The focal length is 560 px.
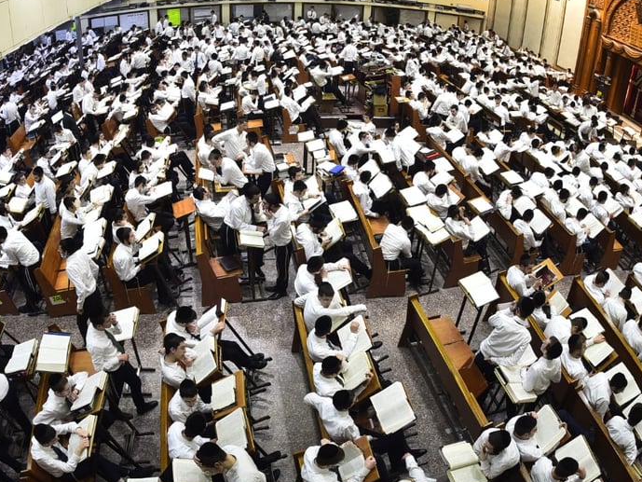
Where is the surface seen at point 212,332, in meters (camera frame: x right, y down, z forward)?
(-1.33, 1.12, 6.72)

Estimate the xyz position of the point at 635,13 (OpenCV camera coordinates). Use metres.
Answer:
(9.90, -7.13, 18.41)

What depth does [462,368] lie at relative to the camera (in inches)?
276

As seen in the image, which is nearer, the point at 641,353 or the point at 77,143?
the point at 641,353

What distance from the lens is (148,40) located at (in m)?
24.5

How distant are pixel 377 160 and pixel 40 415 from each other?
27.5 feet

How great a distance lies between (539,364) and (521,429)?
0.92 m

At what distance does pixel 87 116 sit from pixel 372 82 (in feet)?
29.0

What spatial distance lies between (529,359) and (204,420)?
152 inches

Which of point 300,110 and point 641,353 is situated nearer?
point 641,353

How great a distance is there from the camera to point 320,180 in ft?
38.3

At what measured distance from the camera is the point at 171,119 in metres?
16.0

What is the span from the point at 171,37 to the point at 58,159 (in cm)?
1429

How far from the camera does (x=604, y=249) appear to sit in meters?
10.1

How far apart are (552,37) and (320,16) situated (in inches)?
482

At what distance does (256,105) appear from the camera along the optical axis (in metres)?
15.7

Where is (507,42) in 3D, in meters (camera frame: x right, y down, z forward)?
(9.08, -9.67, 28.25)

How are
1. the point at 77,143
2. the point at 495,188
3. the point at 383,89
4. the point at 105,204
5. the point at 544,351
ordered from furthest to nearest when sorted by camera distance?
1. the point at 383,89
2. the point at 77,143
3. the point at 495,188
4. the point at 105,204
5. the point at 544,351

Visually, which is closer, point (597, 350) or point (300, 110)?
point (597, 350)

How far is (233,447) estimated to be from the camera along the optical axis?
517cm

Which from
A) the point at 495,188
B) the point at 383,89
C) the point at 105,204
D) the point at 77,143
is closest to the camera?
the point at 105,204

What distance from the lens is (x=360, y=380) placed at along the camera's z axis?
602 centimetres

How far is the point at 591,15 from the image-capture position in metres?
20.7
